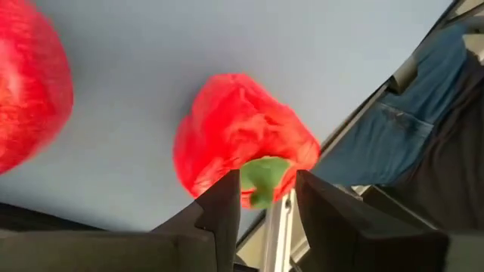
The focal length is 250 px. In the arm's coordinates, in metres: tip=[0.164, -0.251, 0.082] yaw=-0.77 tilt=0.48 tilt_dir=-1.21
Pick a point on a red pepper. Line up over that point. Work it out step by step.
Red pepper: pixel (235, 129)
Where the gripper would land: (266, 181)
Gap right in the image: about -0.009 m
Gap up in the image: about 0.022 m
Image right, in the arm's axes = (cos(yaw), sin(yaw)) = (cos(-0.77), sin(-0.77)) = (0.718, -0.696)
Image up, in the arm's axes = (-sin(yaw), cos(yaw)) = (0.696, 0.718)
Move = gap right * image right + gap up * image up = -0.009 * (0.718, -0.696) + 0.022 * (0.696, 0.718) = (0.009, 0.022) m
Goal = tip + move = (0.164, -0.251) + (0.009, 0.022) = (0.173, -0.229) m
Length of the move = sqrt(0.009^2 + 0.022^2) = 0.024 m
Lined up already (within 0.02 m)? 0.024 >= 0.02, so no
